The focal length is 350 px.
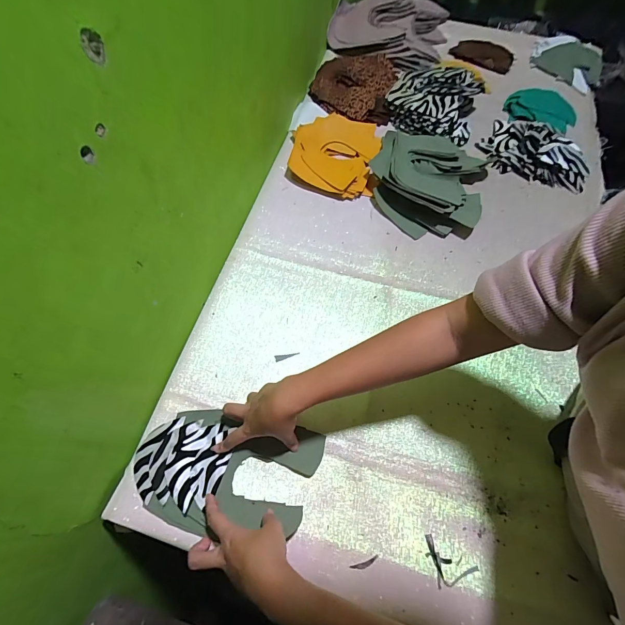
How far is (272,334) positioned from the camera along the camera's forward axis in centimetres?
53.4

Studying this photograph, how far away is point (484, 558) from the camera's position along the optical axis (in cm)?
40.2

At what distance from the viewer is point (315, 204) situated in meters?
0.632

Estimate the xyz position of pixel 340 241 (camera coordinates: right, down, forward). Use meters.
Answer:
(0.050, -0.123, 0.601)

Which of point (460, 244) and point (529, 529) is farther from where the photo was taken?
point (460, 244)

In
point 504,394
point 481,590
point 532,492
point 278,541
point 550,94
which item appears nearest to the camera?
point 278,541

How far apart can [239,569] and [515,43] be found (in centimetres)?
110.1

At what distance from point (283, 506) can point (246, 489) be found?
0.052 meters

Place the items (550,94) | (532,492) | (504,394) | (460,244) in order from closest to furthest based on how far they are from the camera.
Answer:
(532,492) → (504,394) → (460,244) → (550,94)

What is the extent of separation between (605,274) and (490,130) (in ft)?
1.898

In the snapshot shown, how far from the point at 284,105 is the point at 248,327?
43.1 centimetres

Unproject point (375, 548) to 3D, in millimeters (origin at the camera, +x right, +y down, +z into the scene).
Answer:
(75, 282, 406)

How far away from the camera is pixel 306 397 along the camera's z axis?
14.72 inches

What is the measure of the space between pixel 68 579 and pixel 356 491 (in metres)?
0.357

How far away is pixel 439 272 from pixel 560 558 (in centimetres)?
40.6

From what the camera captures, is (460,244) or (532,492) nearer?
(532,492)

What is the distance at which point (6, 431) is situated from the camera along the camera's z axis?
0.959 ft

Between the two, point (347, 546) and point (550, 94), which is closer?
point (347, 546)

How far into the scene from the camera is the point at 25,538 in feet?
1.113

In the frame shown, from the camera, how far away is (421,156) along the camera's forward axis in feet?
2.023

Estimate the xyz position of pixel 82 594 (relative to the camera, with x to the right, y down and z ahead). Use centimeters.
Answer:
(-29.4, 36.2, 45.0)

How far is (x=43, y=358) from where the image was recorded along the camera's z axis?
0.309 metres

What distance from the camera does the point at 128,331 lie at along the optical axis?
1.328 feet
